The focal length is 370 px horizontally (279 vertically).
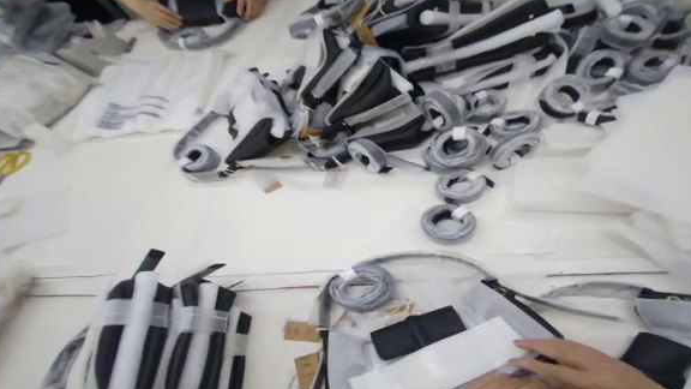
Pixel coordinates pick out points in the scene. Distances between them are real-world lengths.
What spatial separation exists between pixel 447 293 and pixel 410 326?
10.1 centimetres

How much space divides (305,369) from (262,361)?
0.268ft

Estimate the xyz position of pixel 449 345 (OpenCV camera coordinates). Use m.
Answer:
(0.130, 0.252, 0.420)

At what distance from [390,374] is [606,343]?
298 millimetres

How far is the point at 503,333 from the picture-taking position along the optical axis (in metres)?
0.403

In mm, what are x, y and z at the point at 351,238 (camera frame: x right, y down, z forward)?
(15, 117, 719)

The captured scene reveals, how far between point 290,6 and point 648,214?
1.259m

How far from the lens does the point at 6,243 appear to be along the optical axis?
36.93 inches

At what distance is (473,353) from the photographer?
0.395m

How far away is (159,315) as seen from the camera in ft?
1.702

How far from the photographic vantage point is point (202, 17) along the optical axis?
1.420 m

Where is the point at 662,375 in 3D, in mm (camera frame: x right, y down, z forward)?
(398, 296, 368)

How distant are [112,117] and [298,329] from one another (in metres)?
0.961

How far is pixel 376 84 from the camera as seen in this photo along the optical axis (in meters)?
0.742

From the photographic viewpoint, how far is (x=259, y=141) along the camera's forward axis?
0.803m

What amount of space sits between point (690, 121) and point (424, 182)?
0.417 meters

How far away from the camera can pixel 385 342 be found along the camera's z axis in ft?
1.524

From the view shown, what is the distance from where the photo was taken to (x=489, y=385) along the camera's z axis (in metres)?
0.331
